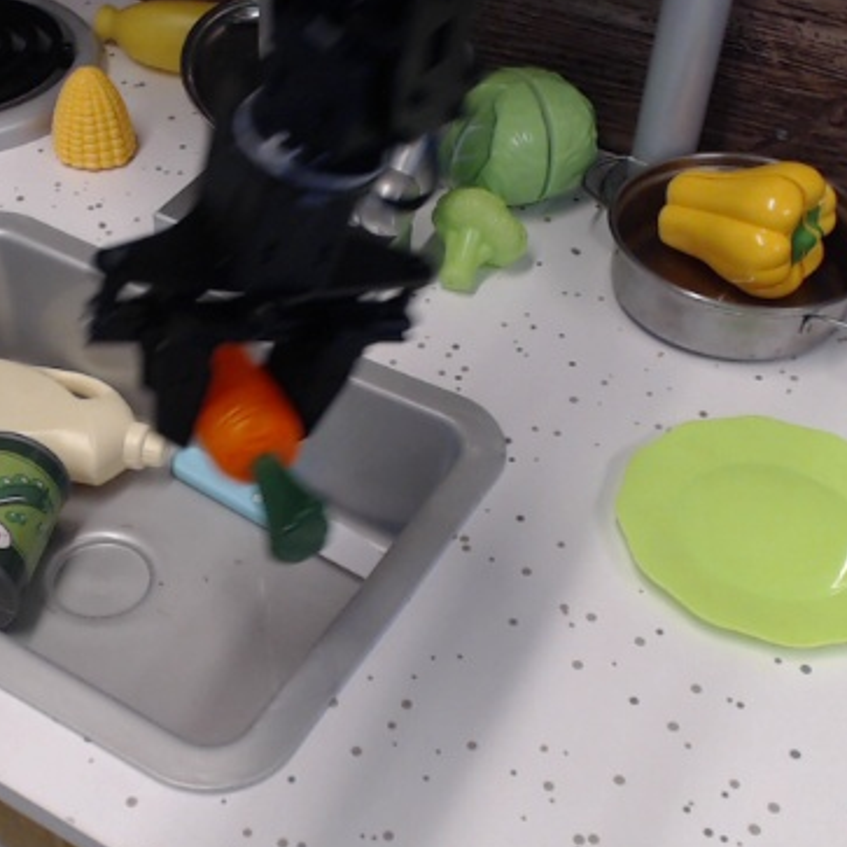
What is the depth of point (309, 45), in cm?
34.7
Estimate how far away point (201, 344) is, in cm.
40.1
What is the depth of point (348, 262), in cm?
41.2
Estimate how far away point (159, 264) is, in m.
0.390
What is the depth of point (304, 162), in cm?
36.2
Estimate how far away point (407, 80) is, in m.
0.339
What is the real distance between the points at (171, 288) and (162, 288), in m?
0.003
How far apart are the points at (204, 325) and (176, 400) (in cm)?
2.6
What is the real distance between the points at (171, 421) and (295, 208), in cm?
8.3
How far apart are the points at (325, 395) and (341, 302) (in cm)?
3.2
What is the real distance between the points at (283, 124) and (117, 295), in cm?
6.8
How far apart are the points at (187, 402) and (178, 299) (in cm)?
3.5
